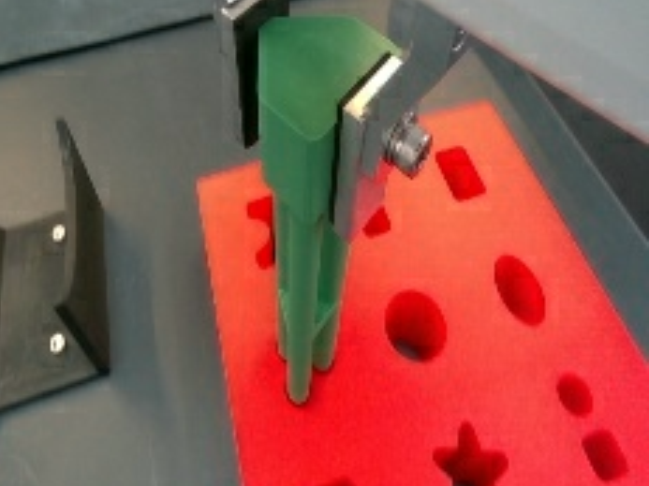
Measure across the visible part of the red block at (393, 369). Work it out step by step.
Actual size ≈ 22.8 cm
Edges: (228, 395), (628, 334)
Apparent size = √((628 − 228)² + (395 − 334)²) = 405 px
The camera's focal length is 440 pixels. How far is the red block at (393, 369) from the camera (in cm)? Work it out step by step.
Depth = focal length × actual size / apparent size = 440 × 22.8 / 405 = 24.8 cm
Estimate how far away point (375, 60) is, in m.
0.122
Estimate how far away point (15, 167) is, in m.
0.391
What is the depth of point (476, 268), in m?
0.270
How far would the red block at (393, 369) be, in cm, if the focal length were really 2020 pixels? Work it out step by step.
Depth = focal length × actual size / apparent size = 2020 × 22.8 / 405 = 113.7 cm
